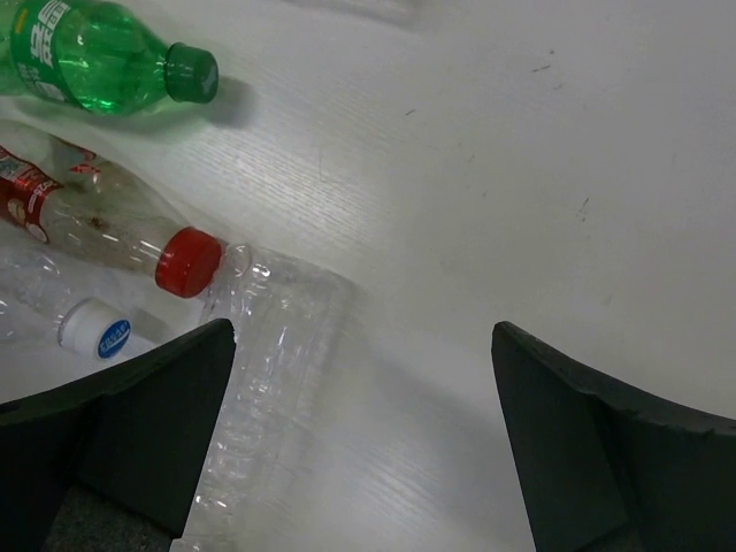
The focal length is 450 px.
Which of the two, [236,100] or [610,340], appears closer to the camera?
[610,340]

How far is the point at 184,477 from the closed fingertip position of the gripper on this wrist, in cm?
6.5

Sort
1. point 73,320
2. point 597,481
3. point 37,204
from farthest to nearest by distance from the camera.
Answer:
point 73,320 → point 37,204 → point 597,481

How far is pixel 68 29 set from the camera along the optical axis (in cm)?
23.6

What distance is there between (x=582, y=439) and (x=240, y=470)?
0.25m

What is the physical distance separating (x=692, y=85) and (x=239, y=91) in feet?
0.89

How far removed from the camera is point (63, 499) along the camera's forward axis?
7.1cm

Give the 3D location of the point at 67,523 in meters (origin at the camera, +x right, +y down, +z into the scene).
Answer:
(-0.051, 0.041, 0.073)

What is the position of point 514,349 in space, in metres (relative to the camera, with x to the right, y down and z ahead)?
(0.038, 0.021, 0.125)

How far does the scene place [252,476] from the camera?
0.911 feet

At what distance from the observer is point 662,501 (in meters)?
0.06

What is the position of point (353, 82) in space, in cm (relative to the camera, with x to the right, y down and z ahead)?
(-1.5, -11.7, 27.7)

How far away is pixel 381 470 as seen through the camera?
0.887 feet

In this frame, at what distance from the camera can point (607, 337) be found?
258 millimetres

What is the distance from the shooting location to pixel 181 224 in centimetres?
27.5

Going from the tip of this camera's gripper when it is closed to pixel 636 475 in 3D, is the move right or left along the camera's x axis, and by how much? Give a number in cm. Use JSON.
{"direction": "right", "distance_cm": 4.4}

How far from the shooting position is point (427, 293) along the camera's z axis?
10.61 inches

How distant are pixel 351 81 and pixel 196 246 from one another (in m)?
0.14

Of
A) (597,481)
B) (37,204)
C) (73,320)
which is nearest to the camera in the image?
(597,481)

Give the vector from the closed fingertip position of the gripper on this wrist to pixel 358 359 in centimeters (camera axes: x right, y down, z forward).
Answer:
(-0.6, 3.3, 12.4)

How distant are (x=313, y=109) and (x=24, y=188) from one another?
0.543ft

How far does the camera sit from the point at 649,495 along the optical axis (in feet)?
0.20

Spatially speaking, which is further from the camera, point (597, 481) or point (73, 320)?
point (73, 320)

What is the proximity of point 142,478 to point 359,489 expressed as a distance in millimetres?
202

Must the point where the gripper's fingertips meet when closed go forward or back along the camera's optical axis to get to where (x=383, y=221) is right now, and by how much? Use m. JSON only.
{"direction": "forward", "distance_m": 0.124}

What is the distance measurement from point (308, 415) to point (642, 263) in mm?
216

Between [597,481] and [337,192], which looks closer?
[597,481]
